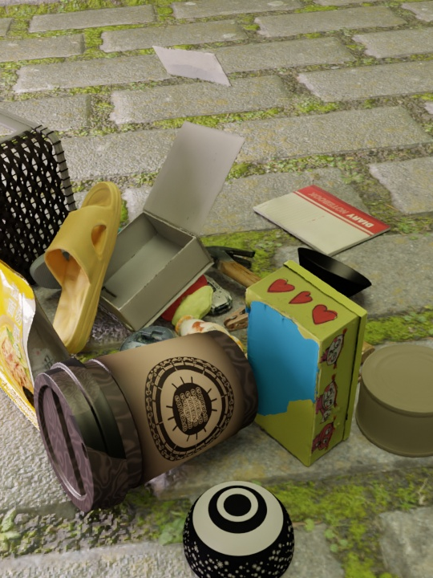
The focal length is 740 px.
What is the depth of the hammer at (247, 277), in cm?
111.6
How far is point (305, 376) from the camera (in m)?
0.820
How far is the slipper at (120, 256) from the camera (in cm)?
122.5
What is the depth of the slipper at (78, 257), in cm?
107.9
